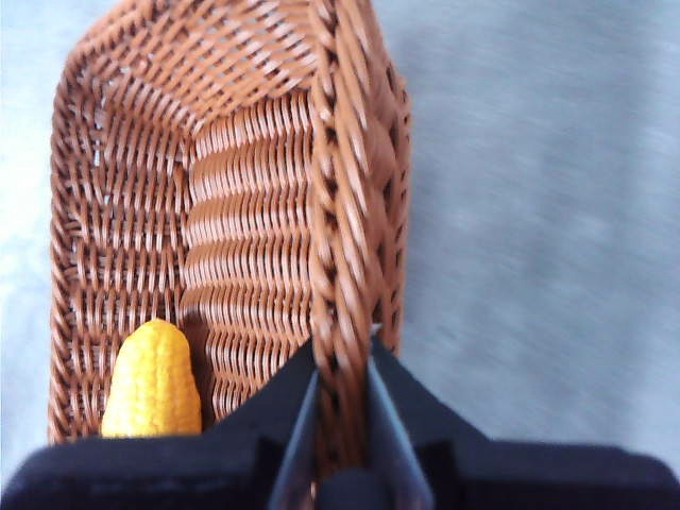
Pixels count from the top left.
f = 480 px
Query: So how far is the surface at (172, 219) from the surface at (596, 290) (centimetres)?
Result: 21.5 centimetres
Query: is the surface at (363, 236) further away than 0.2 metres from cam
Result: no
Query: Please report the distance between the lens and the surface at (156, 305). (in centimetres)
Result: 25.4 centimetres
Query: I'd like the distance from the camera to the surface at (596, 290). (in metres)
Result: 0.210 metres
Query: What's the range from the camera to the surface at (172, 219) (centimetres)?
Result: 26.5 centimetres
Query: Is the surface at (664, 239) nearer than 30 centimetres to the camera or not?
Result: yes
